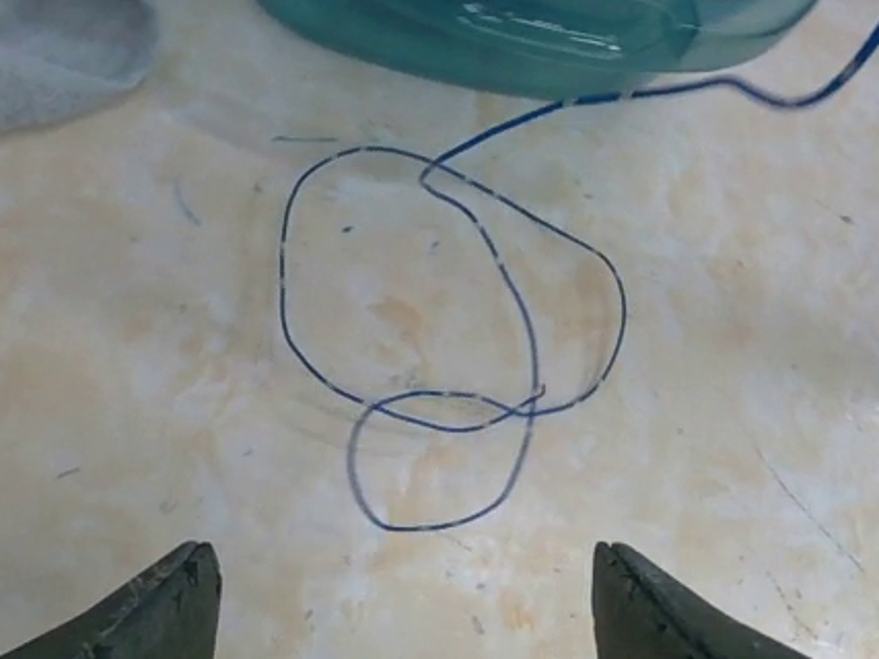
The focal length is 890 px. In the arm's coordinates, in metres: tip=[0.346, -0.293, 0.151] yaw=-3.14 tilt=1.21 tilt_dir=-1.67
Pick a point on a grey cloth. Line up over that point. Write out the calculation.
Grey cloth: pixel (9, 40)
Going straight down, the gripper lands at: (290, 655)
Gap right in the image ≈ -0.106 m
Gap up in the image ≈ 0.195 m
Image right, in the arm's axes = (cos(yaw), sin(yaw)) = (cos(-3.14), sin(-3.14)) = (-1.000, -0.002)
Image up, in the arm's axes = (-sin(yaw), cos(yaw)) = (0.002, -1.000)
Move = gap right * image right + gap up * image up = -0.106 * (-1.000, -0.002) + 0.195 * (0.002, -1.000) = (0.106, -0.195) m
New position = tip + move = (0.346, -0.293) + (0.106, -0.195) = (0.452, -0.488) m
Distance to move = sqrt(0.106^2 + (-0.195)^2) = 0.222 m
Lined up before moving (within 0.02 m)? 0.222 >= 0.02, so no
